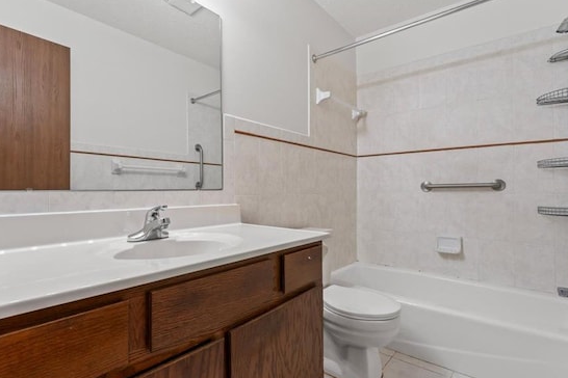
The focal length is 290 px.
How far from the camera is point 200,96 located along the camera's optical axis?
1339 millimetres

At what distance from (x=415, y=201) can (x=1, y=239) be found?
2.35 m

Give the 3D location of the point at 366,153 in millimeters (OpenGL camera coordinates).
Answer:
(707, 307, -2531)

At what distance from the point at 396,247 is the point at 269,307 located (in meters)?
1.73

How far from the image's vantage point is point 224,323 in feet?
2.52

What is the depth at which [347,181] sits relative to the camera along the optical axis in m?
2.44

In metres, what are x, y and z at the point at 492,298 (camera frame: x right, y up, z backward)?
(1.35, -0.71, -1.92)

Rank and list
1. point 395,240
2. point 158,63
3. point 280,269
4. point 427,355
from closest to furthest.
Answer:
point 280,269, point 158,63, point 427,355, point 395,240

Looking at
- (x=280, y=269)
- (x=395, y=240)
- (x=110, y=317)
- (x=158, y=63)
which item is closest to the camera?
(x=110, y=317)

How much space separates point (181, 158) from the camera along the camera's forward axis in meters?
1.28

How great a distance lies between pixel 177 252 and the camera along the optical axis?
104cm

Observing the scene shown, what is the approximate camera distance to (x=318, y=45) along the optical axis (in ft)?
7.01

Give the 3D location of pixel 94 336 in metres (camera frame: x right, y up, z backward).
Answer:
(-0.35, -0.27, -0.52)

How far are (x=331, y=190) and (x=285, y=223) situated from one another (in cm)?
60

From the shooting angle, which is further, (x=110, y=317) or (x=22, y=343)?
(x=110, y=317)

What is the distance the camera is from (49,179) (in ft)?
2.98

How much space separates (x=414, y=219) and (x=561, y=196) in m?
0.84

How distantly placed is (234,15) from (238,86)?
37 centimetres

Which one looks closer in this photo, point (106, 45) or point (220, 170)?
point (106, 45)

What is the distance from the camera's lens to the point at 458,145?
213 centimetres

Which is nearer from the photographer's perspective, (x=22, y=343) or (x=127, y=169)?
(x=22, y=343)

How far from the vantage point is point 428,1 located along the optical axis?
82.9 inches

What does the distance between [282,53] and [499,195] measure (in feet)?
5.58
